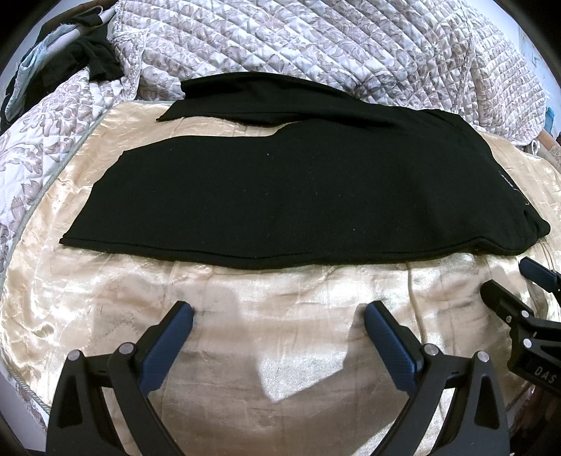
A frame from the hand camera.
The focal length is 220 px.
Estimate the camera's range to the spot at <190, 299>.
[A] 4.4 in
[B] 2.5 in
A
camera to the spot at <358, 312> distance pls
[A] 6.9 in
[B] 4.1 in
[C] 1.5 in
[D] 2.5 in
B
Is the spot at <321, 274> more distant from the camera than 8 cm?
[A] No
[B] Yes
B
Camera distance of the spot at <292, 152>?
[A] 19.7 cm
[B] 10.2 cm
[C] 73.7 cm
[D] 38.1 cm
A
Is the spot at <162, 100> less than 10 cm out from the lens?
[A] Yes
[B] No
B
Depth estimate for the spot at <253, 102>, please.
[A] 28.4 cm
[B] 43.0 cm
A
